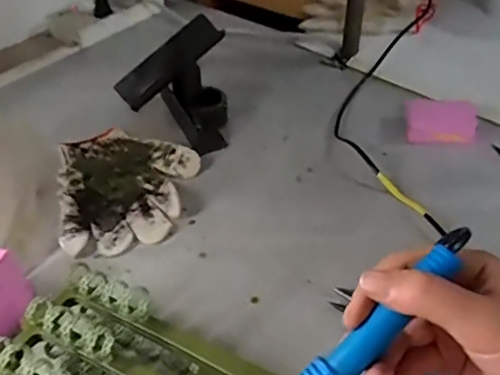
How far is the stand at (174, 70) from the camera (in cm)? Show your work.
Edge pixels: (132, 109), (224, 32)
Actual size ≈ 14.2 cm
Apparent size = √((224 − 132)² + (109 − 32)²) = 120 px
Focal length ≈ 570 px
Depth = focal length × actual size ÷ apparent size = 570 × 14.2 ÷ 120 = 67.5 cm
